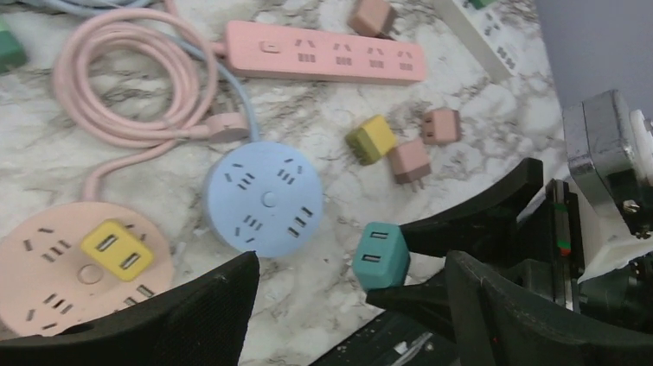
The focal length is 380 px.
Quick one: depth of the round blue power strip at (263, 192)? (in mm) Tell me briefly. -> I'd estimate 343 mm.
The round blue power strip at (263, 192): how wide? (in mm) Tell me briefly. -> roughly 108 mm
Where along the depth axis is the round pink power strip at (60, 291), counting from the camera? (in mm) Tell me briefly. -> 264 mm.
